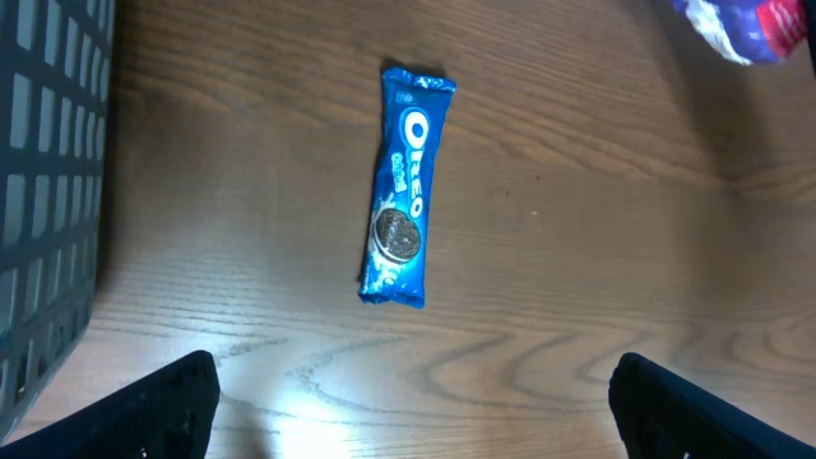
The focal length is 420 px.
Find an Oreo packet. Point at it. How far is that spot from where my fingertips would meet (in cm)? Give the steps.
Where the fingertips would meet: pixel (406, 377), depth ≈ 9.5 cm
Oreo packet: pixel (417, 94), depth ≈ 34.2 cm
Ahead = object depth − fingertip depth = 34.2 − 9.5 = 24.7 cm
Right of the fingertips ≈ 0.6 cm
Down from the fingertips ≈ -14.6 cm
Straight-line distance = √(ahead² + right² + down²) = √(24.7² + 0.6² + (-14.6)²) = 28.7 cm
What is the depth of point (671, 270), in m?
0.489
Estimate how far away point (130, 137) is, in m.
0.301
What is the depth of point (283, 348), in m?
0.352
